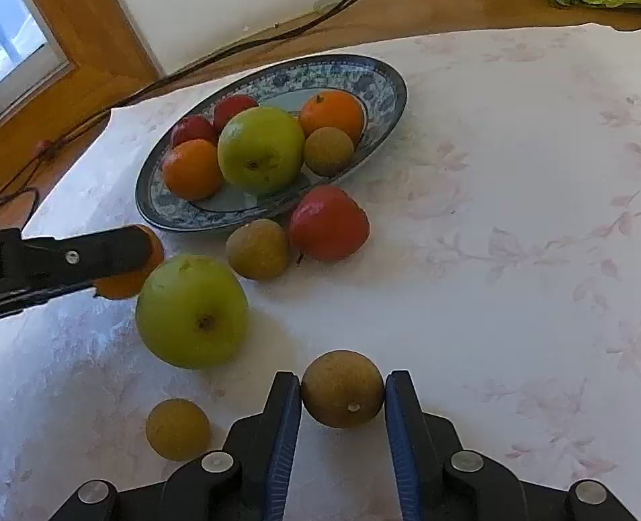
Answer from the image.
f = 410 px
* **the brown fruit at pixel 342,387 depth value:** 111 mm.
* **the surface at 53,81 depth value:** 446 mm.
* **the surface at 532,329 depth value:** 128 mm.
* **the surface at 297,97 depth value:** 278 mm.
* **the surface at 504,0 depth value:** 341 mm.
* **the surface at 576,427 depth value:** 102 mm.
